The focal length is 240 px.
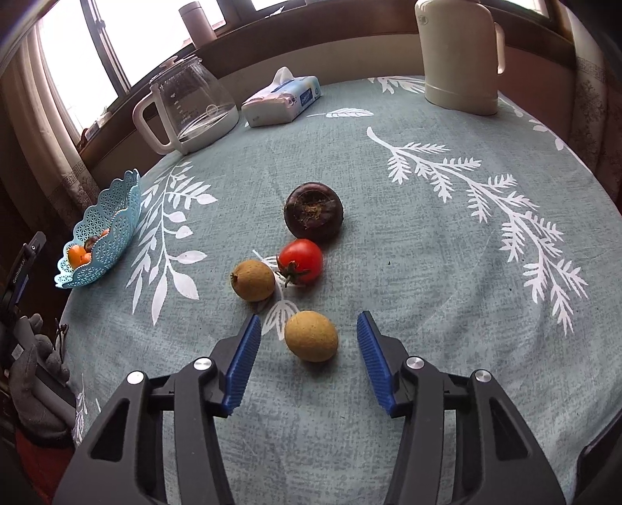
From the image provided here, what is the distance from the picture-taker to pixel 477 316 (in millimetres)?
104

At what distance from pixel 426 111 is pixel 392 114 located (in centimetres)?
4.9

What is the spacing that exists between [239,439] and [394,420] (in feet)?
0.264

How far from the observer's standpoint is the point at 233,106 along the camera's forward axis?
1.311ft

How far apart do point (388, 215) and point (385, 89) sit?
1.076 feet

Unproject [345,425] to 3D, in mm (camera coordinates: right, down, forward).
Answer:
(17, 81, 93)

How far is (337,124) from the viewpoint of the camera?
271mm

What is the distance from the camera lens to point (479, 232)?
130 mm

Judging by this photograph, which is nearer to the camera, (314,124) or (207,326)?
(207,326)

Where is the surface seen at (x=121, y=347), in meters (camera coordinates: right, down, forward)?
(-0.170, 0.083, 0.156)

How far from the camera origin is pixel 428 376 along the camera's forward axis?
0.216 feet

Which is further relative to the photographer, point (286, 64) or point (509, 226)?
point (286, 64)

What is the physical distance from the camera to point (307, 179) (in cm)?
21.8

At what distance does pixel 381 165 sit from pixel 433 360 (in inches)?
6.66

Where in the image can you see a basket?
(102, 232)

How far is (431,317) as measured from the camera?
0.113 meters

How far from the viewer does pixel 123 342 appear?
0.524 feet
